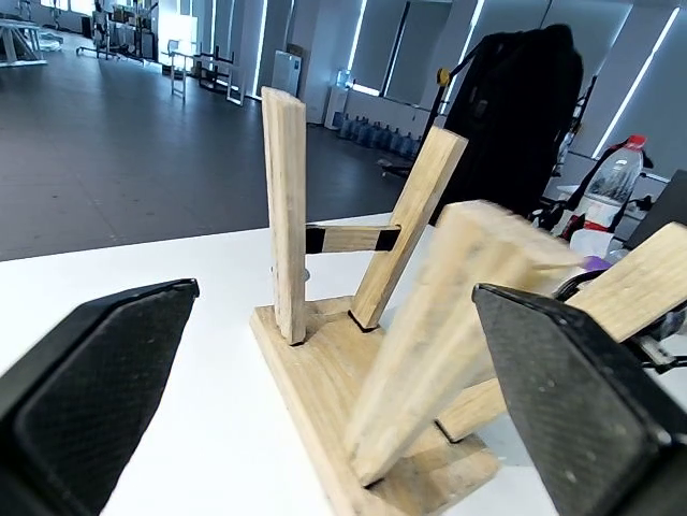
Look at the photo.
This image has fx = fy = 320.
Checking: how far is point (x=335, y=356) from my camera right now? Use centimeters.

31.0

Which sits in front relative to the camera, point (x=131, y=421) or point (x=320, y=354)?

point (x=131, y=421)

Length of the straight line joining point (x=320, y=354) and point (x=335, y=356)? Use centimeters.

1.5

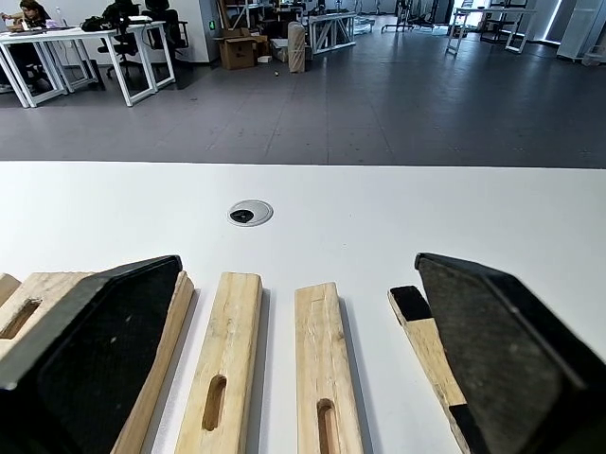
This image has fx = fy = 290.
Checking: how far is point (x=323, y=319) from my camera right now? Use centimeters.

21.7

Which sits in front relative to the camera, point (x=96, y=341) or point (x=395, y=328)?

point (x=96, y=341)

Length of the straight line joining point (x=450, y=197) and point (x=308, y=237)? Use centimeters.

20.5

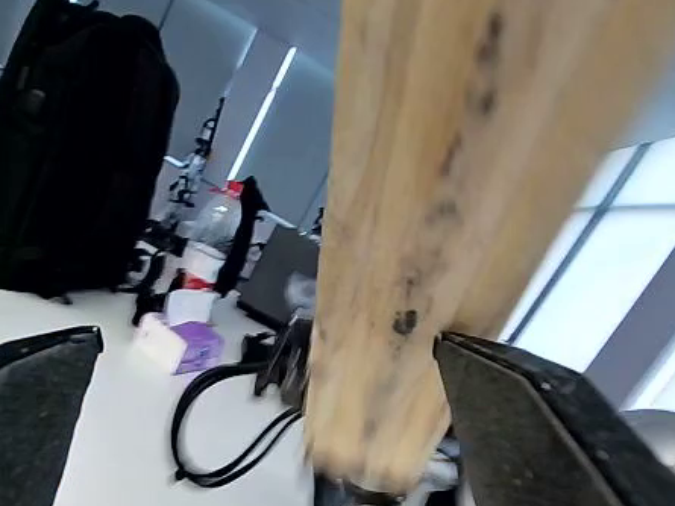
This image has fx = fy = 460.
Checking: how far is point (x=449, y=399) from my camera right now? Use centimeters.

8.9

Which sits in front relative to the camera, point (x=549, y=135) or point (x=3, y=384)?

point (x=3, y=384)

Length of the straight line joining point (x=3, y=384) and point (x=502, y=17)? Use centimeters.

9.5

